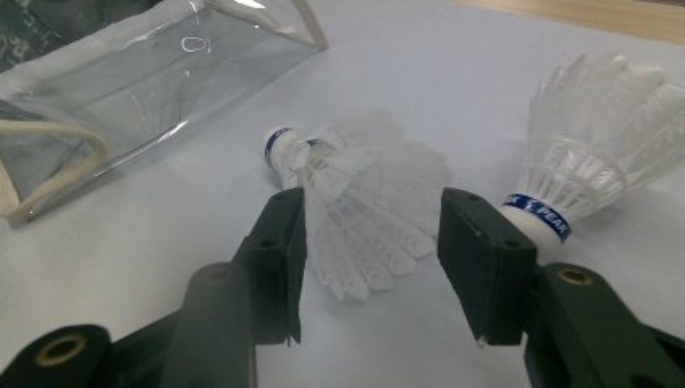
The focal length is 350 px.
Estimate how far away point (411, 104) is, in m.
0.222
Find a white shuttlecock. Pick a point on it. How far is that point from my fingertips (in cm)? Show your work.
Where the fingertips would meet: pixel (369, 214), depth: about 11.2 cm
White shuttlecock: pixel (608, 110), depth: about 12.5 cm
Forward = object depth - fingertip depth = 12.5 - 11.2 = 1.3 cm
Right of the fingertips: about 8.7 cm
Down from the fingertips: about -3.6 cm
Straight-line distance = sqrt(forward^2 + right^2 + down^2) = sqrt(1.3^2 + 8.7^2 + (-3.6)^2) = 9.5 cm
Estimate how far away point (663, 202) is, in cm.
15.0
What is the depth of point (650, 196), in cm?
15.2
